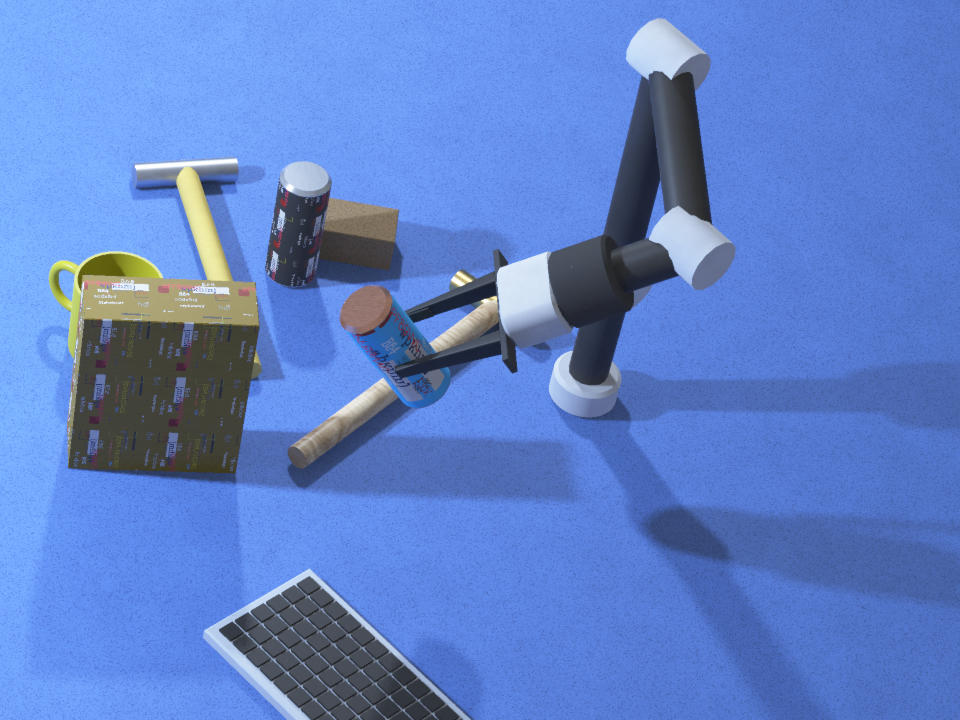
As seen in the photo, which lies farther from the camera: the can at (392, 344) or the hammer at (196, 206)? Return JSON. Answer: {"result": "hammer"}
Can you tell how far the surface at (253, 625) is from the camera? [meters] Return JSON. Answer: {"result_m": 2.80}
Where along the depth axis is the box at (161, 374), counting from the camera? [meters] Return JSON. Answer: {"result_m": 2.85}
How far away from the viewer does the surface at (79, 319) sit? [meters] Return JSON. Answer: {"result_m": 2.85}
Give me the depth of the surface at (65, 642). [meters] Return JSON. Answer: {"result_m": 2.77}
